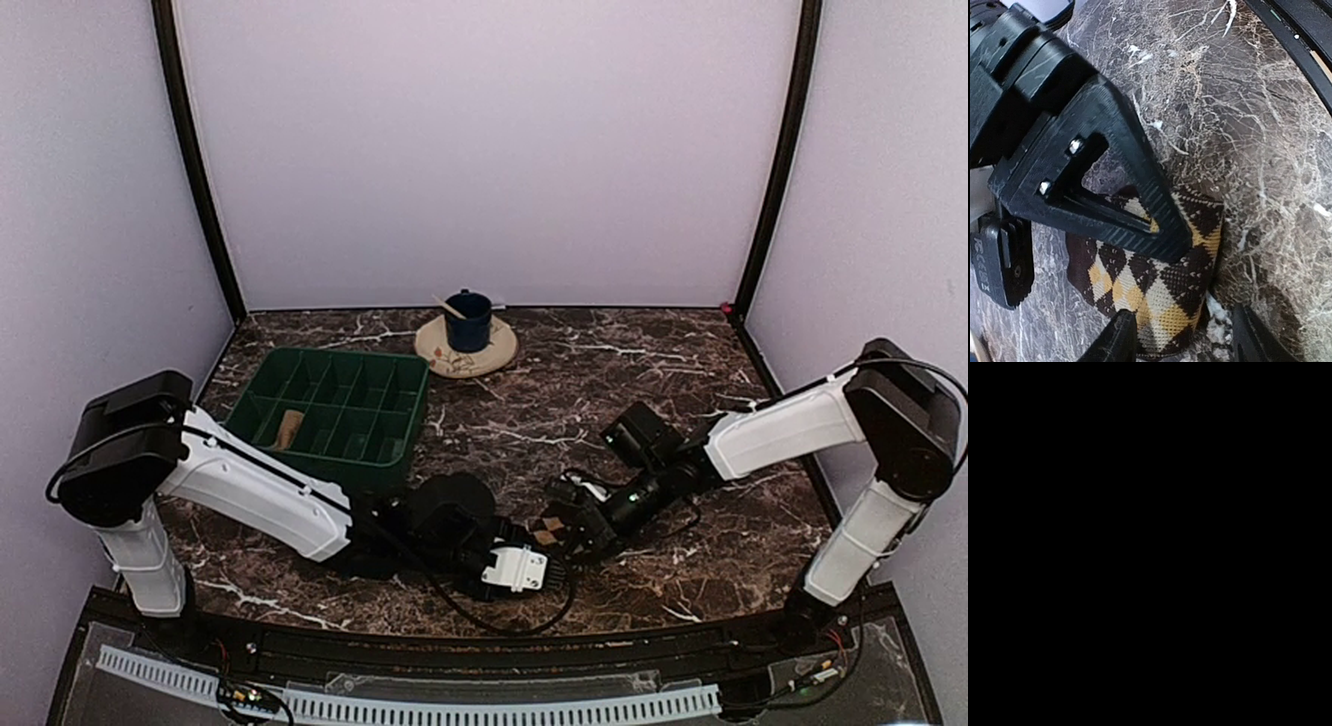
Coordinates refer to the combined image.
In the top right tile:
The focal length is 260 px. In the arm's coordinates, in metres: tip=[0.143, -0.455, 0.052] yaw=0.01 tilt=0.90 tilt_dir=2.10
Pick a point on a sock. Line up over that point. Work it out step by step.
Sock: at (1162, 279)
Where the gripper would land: (1226, 302)
Error right in the picture ≈ -0.017 m
Error up in the picture ≈ 0.014 m
Picture right, in the arm's axes = (cos(yaw), sin(yaw)) = (cos(0.01), sin(0.01)) = (1.000, 0.010)
Picture up, in the arm's axes = (-sin(yaw), cos(yaw)) = (-0.010, 1.000)
Move = error right × picture right + error up × picture up = -0.017 × (1.000, 0.010) + 0.014 × (-0.010, 1.000) = (-0.017, 0.014) m
Goal = tip + move = (0.143, -0.455) + (-0.017, 0.014) = (0.126, -0.441) m
Length of the move = √((-0.017)² + 0.014²) = 0.022 m
Lined up before moving (within 0.02 m)? 0.022 ≥ 0.02, so no
